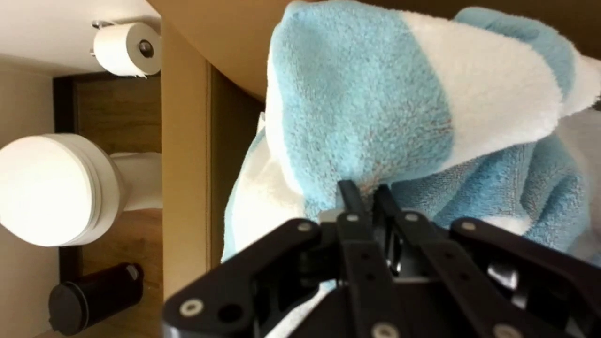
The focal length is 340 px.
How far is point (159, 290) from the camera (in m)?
1.51
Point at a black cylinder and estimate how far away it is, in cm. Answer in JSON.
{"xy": [101, 297], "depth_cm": 137.2}
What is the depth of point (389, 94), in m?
0.15
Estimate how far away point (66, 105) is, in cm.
162.5
